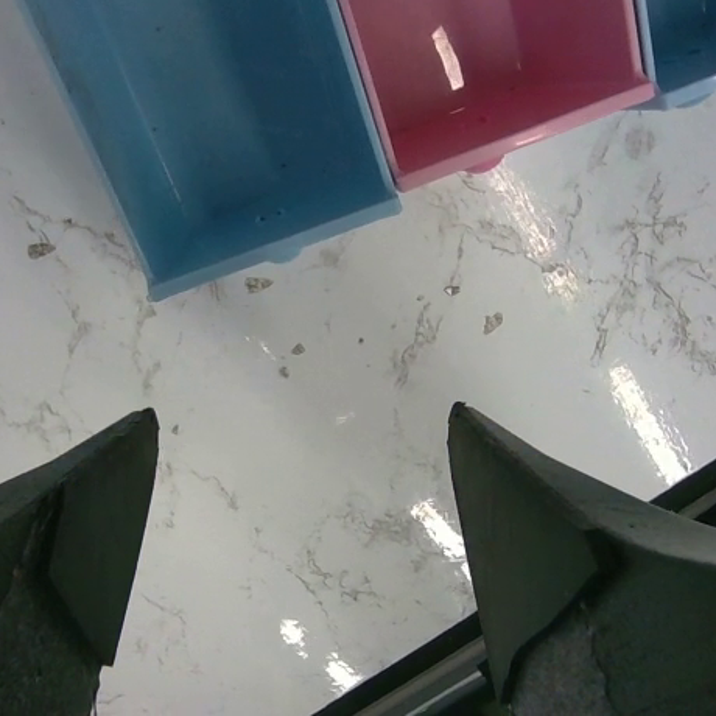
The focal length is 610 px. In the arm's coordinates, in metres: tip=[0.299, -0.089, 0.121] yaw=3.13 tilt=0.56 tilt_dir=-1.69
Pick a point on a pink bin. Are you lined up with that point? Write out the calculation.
Pink bin: at (483, 63)
Where the gripper would land: (285, 304)
Error right in the image ≈ 0.075 m
Error up in the image ≈ 0.093 m
Image right, in the arm's axes = (cos(yaw), sin(yaw)) = (cos(3.13), sin(3.13)) = (-1.000, 0.012)
Image up, in the arm's axes = (-sin(yaw), cos(yaw)) = (-0.012, -1.000)
Move = error right * image right + error up * image up = 0.075 * (-1.000, 0.012) + 0.093 * (-0.012, -1.000) = (-0.076, -0.092) m
Target = tip + move = (0.299, -0.089) + (-0.076, -0.092) = (0.223, -0.181) m
Length of the move = sqrt((-0.076)^2 + (-0.092)^2) = 0.119 m
Lined up (within 0.02 m)? 0.119 >= 0.02, so no
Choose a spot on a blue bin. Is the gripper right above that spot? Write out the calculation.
Blue bin: at (214, 86)
Where the gripper would land: (285, 304)
Error right in the image ≈ -0.025 m
Error up in the image ≈ 0.084 m
Image right, in the arm's axes = (cos(yaw), sin(yaw)) = (cos(3.13), sin(3.13)) = (-1.000, 0.012)
Image up, in the arm's axes = (-sin(yaw), cos(yaw)) = (-0.012, -1.000)
Move = error right * image right + error up * image up = -0.025 * (-1.000, 0.012) + 0.084 * (-0.012, -1.000) = (0.024, -0.084) m
Target = tip + move = (0.299, -0.089) + (0.024, -0.084) = (0.323, -0.173) m
Length of the move = sqrt(0.024^2 + (-0.084)^2) = 0.087 m
Lined up (within 0.02 m)? 0.087 >= 0.02, so no
